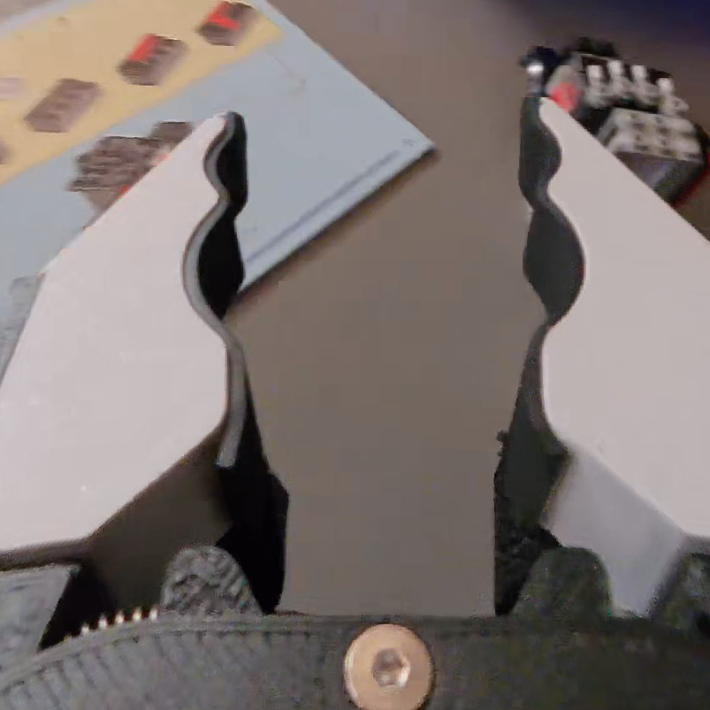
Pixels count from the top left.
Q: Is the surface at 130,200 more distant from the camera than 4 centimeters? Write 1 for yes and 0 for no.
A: 1
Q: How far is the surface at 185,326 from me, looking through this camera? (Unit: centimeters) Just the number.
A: 8.6
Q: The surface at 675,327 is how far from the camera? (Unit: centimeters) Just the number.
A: 8.3
